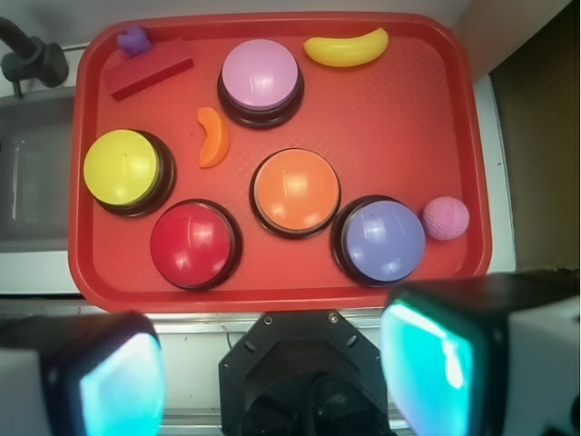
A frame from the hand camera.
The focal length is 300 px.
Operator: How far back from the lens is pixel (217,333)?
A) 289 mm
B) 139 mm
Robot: A
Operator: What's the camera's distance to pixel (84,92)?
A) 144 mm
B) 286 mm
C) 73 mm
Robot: B
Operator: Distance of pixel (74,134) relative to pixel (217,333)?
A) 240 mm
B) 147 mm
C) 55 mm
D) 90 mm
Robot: A
